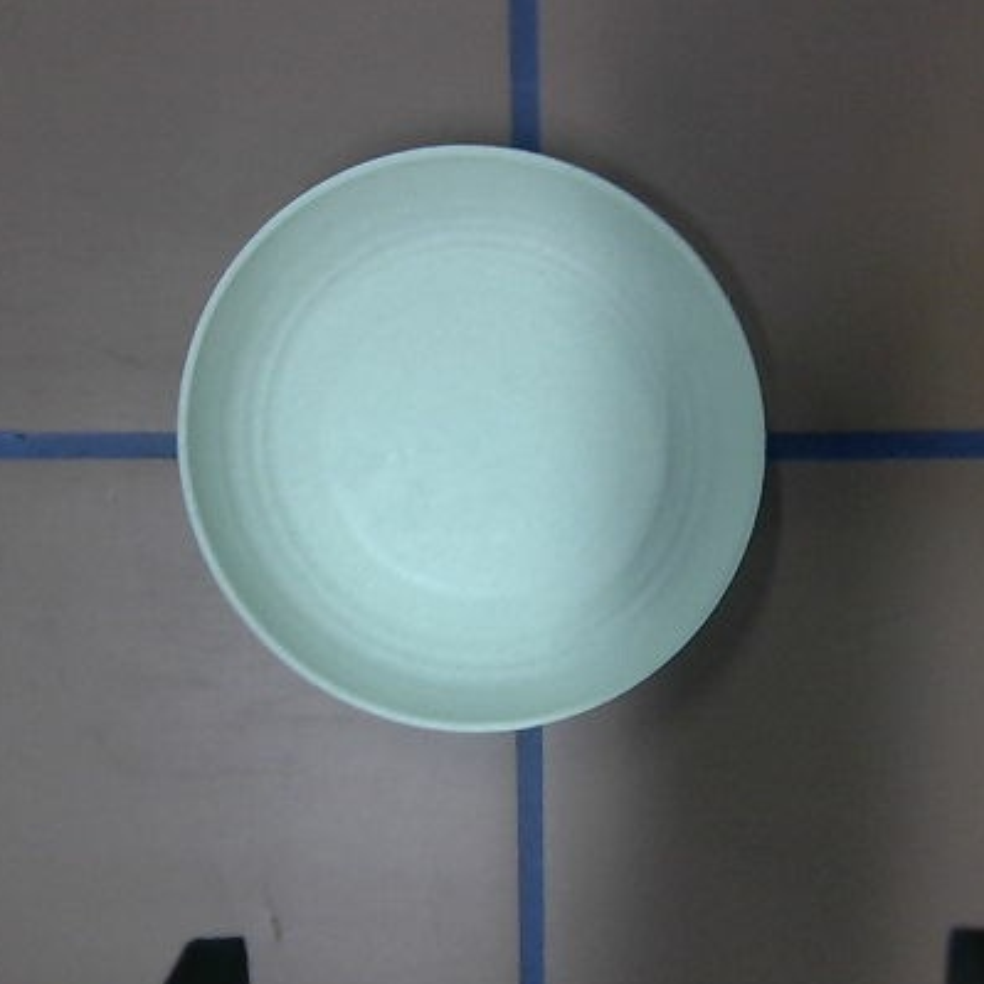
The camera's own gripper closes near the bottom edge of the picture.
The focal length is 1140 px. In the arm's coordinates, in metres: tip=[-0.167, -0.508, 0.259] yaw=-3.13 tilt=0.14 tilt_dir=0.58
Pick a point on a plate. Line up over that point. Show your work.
Plate: pixel (472, 413)
Going straight down, the gripper lands at: (618, 584)
Gap right in the picture ≈ -0.052 m
Gap up in the picture ≈ 0.062 m
Picture right, in the arm's axes = (cos(yaw), sin(yaw)) = (cos(-3.13), sin(-3.13)) = (-1.000, -0.012)
Picture up, in the arm's axes = (-sin(yaw), cos(yaw)) = (0.012, -1.000)
Move = gap right × picture right + gap up × picture up = -0.052 × (-1.000, -0.012) + 0.062 × (0.012, -1.000) = (0.053, -0.061) m
Target = tip + move = (-0.167, -0.508) + (0.053, -0.061) = (-0.114, -0.569) m
Length of the move = √(0.053² + (-0.061)²) = 0.081 m
Lined up before the move (within 0.02 m)? 0.081 ≥ 0.02, so no
